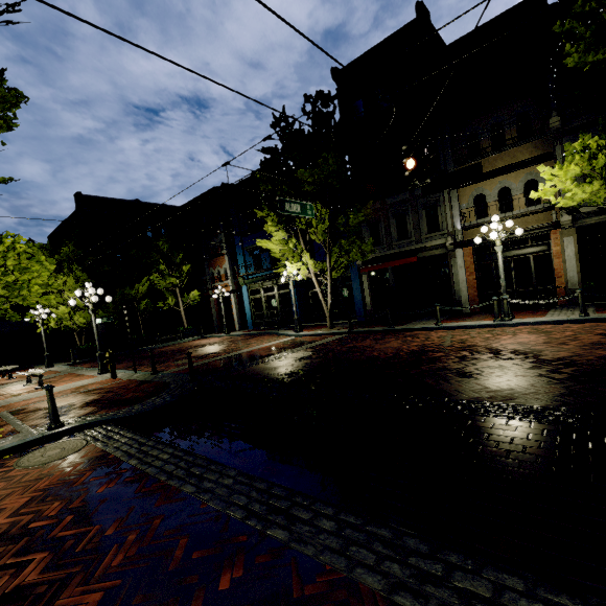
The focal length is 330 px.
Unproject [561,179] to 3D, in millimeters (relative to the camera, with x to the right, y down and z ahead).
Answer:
(7374, -3523, 9907)

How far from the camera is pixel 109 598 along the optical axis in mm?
2315

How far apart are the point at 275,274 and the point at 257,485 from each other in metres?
20.7

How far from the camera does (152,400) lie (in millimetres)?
7920

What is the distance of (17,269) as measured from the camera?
637 centimetres

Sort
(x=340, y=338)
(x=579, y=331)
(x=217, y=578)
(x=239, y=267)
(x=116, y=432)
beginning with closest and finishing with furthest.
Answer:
(x=217, y=578), (x=116, y=432), (x=579, y=331), (x=340, y=338), (x=239, y=267)

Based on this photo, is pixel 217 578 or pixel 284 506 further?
pixel 284 506

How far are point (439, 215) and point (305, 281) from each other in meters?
9.10

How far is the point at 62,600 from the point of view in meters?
2.34

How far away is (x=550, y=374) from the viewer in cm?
592

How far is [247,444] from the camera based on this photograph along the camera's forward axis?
184 inches

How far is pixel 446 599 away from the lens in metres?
1.99

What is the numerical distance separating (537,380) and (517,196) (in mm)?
12280

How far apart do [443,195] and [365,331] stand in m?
7.89

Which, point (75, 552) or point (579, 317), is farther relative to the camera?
point (579, 317)

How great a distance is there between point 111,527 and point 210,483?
3.33ft

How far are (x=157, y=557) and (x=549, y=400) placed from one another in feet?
17.1

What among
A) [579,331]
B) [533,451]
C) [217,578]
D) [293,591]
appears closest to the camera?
[293,591]

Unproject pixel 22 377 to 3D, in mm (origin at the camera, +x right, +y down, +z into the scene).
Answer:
(-13960, 3721, 16109)

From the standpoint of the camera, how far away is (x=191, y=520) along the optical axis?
3.10 m

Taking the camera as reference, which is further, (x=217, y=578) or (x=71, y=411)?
(x=71, y=411)

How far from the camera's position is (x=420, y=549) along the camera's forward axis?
94.5 inches

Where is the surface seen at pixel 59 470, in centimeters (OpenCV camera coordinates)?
(-354, 243, 466)
